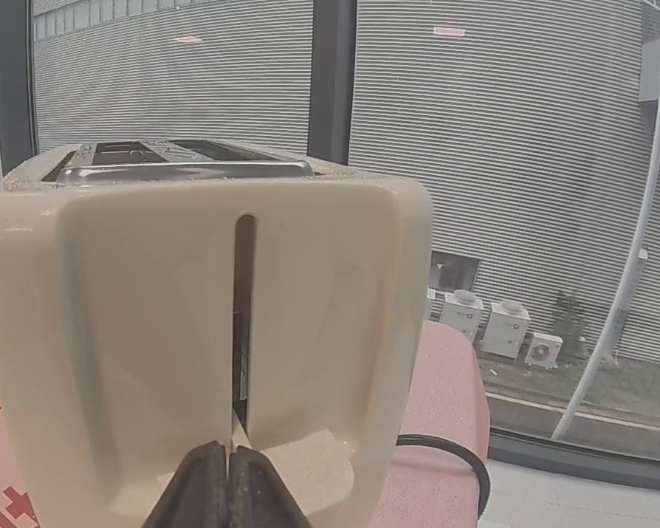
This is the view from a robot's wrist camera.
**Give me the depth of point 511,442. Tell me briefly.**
Point 511,442 lies at roughly 47.8 in from the camera.

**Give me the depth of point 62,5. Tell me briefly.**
Point 62,5 lies at roughly 45.4 in from the camera.

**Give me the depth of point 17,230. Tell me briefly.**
Point 17,230 lies at roughly 2.1 in from the camera.

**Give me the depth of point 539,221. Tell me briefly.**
Point 539,221 lies at roughly 39.1 in from the camera.

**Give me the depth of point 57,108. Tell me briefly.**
Point 57,108 lies at roughly 52.2 in from the camera.

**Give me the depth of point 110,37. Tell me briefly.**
Point 110,37 lies at roughly 45.4 in from the camera.

